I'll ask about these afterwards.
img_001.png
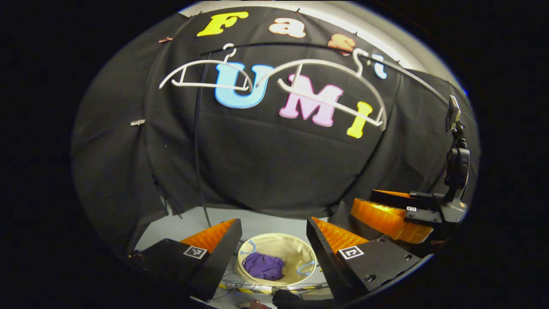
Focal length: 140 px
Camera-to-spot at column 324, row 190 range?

108.5 centimeters.

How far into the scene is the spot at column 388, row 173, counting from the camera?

81.7 centimeters.

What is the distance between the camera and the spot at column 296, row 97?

71.0 centimeters.

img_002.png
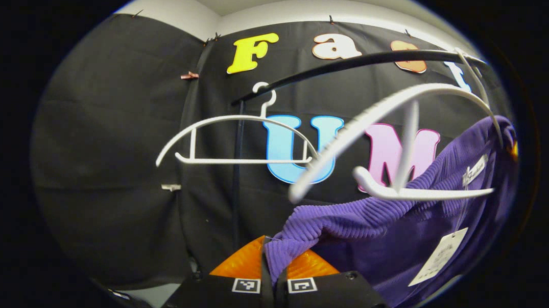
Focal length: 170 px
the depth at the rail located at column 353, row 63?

16.6 centimeters.

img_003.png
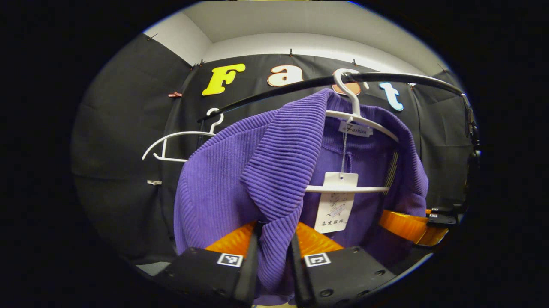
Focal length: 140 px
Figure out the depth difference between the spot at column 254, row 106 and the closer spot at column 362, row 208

57.8 centimeters.

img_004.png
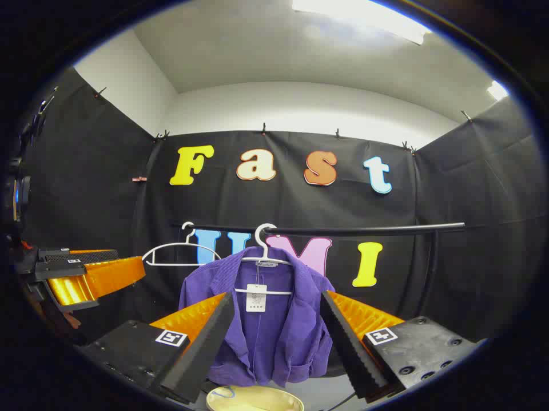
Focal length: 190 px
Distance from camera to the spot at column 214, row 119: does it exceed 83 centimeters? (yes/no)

Yes.

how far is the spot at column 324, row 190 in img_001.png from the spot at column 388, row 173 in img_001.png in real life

59.1 centimeters.

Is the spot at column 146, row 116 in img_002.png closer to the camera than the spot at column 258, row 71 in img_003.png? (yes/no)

Yes.

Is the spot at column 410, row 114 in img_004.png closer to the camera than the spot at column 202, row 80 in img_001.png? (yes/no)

No.

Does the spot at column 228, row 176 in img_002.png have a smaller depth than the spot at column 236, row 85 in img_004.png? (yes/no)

Yes.

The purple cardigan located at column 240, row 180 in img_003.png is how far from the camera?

11.0 centimeters.

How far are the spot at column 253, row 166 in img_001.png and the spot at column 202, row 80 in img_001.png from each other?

67.9 centimeters.

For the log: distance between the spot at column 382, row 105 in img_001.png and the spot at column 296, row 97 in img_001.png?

61.1 centimeters.

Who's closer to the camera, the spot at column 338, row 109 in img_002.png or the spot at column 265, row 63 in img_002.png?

The spot at column 338, row 109 in img_002.png.

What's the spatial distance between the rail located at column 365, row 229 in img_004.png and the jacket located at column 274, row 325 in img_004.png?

35.3 centimeters.

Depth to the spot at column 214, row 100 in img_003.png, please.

76.9 centimeters.

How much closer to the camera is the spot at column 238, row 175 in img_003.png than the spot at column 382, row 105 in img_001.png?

53.1 centimeters.

